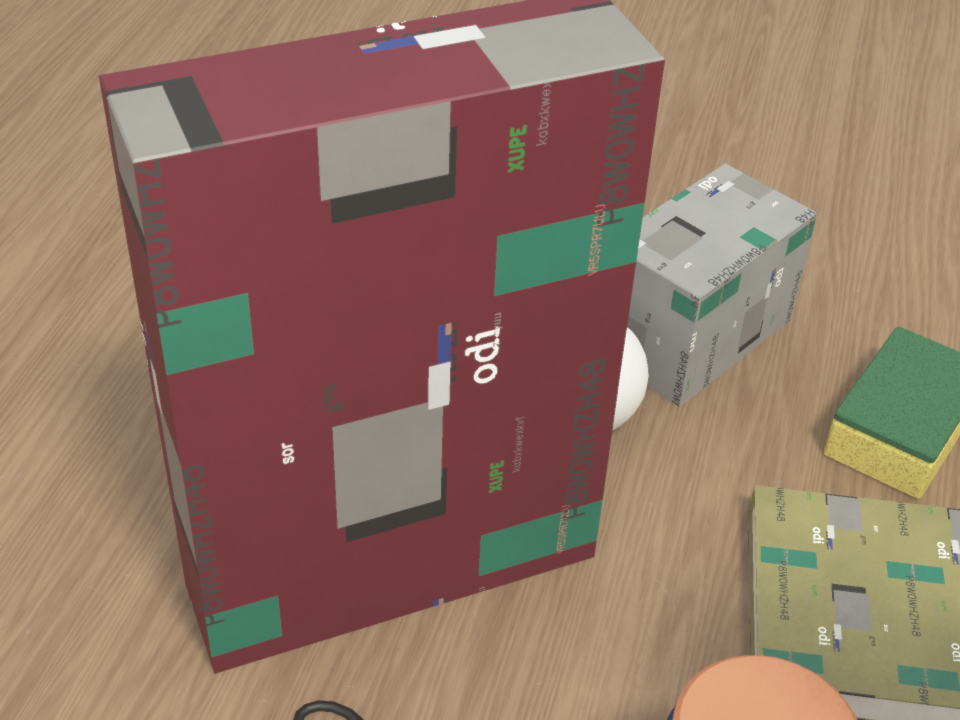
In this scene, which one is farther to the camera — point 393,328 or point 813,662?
point 813,662

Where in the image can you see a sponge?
[900, 413]

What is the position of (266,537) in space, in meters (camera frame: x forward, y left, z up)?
(0.602, 0.090, -0.075)

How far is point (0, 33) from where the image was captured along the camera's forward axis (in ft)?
3.444

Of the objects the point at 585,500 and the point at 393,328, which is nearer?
the point at 393,328

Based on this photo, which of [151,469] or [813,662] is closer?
[813,662]

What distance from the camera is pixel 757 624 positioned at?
0.657m

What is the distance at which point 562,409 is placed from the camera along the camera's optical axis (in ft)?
2.042

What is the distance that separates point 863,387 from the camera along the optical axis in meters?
0.756

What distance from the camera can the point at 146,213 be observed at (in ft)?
1.546

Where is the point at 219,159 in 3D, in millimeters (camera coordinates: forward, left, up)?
(469, 86, 66)

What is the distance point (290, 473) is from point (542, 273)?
131 mm

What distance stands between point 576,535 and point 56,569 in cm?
25.3

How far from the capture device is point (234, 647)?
0.643 meters

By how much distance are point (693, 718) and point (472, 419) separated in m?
0.162

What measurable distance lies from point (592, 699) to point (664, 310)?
0.710ft

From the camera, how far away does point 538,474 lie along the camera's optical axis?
64.6cm

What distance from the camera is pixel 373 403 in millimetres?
573
